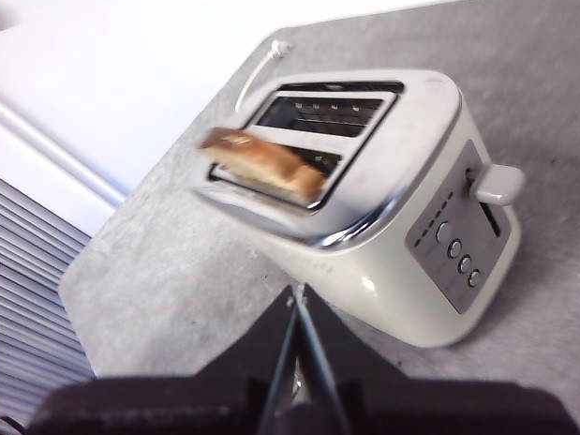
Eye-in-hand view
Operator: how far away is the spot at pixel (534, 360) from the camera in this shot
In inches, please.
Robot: Close to 12.2 in.
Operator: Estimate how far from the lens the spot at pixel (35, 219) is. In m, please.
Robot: The depth is 1.320 m.
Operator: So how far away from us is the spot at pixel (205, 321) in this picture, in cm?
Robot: I'd estimate 55.1 cm.
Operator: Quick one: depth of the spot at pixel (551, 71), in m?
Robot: Estimated at 0.460 m.
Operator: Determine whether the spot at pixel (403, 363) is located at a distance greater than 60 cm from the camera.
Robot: no
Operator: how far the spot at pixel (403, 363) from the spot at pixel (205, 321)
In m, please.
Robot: Somewhere around 0.277 m.
